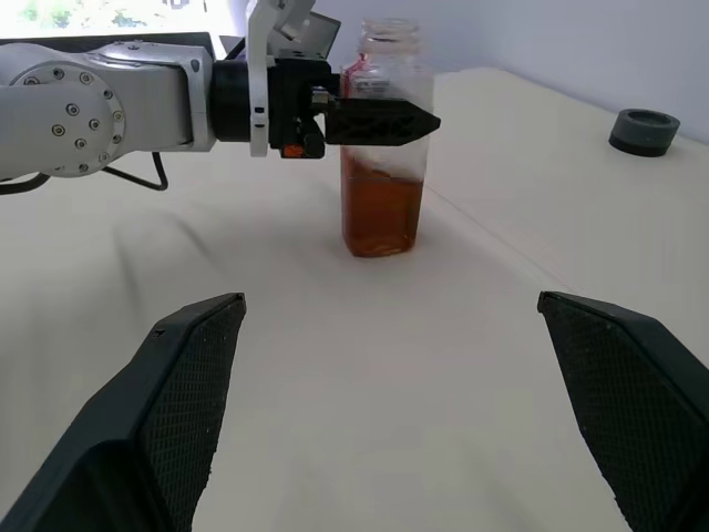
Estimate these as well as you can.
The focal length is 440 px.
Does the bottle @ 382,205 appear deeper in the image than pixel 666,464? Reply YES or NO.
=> YES
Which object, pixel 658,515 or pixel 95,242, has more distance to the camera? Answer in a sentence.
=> Ranking pixel 658,515 and pixel 95,242 by depth, the farther comes out as pixel 95,242.
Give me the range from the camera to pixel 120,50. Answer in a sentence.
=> Measured from the camera, pixel 120,50 is 256 mm away.
